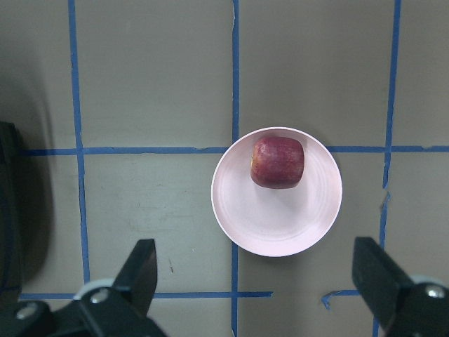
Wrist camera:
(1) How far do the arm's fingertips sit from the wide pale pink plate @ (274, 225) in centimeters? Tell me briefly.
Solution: Around 37.0 cm, I'd say.
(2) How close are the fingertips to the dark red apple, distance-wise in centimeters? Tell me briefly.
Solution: Looks like 28.2 cm.
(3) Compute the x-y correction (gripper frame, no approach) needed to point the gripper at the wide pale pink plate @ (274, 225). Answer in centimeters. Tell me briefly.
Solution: It's 5.1 cm right and 12.6 cm down.
